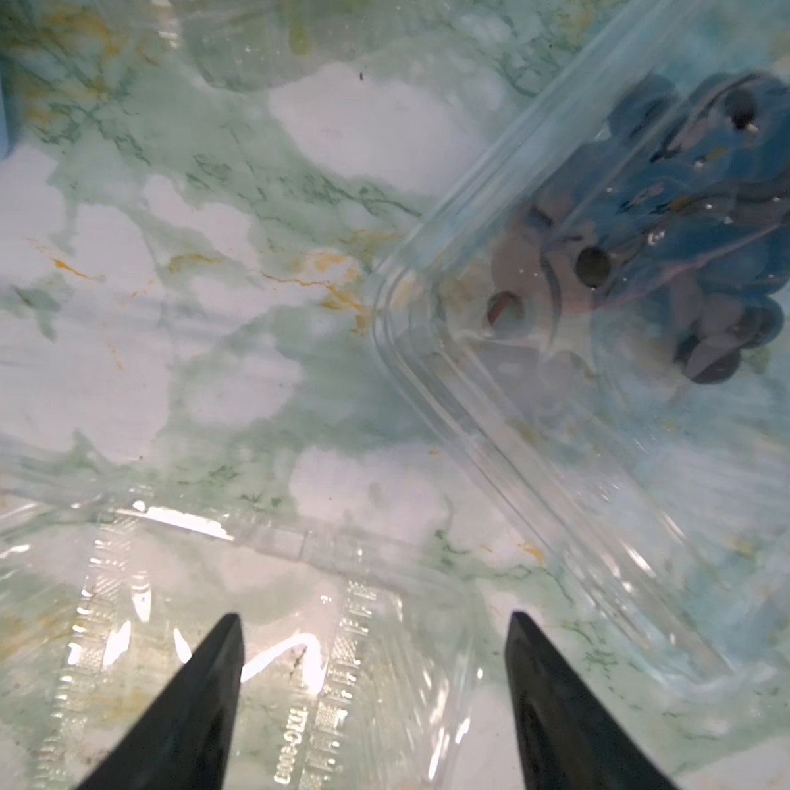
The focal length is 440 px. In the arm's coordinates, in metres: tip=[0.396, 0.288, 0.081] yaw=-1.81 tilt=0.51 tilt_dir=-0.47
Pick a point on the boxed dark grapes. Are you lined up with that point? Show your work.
Boxed dark grapes: pixel (719, 226)
Going straight down, the gripper lands at: (342, 541)
Offset right in the picture ≈ 0.103 m
Offset up in the picture ≈ 0.095 m
Picture right, in the arm's axes = (cos(yaw), sin(yaw)) = (cos(-1.81), sin(-1.81)) = (-0.237, -0.972)
Picture up, in the arm's axes = (-sin(yaw), cos(yaw)) = (0.972, -0.237)
Move = offset right · picture right + offset up · picture up = 0.103 · (-0.237, -0.972) + 0.095 · (0.972, -0.237) = (0.068, -0.123) m
New position = tip + move = (0.396, 0.288) + (0.068, -0.123) = (0.464, 0.165) m
Distance to move = √(0.068² + (-0.123)²) = 0.141 m
Lined up (within 0.02 m)? 0.141 ≥ 0.02, so no
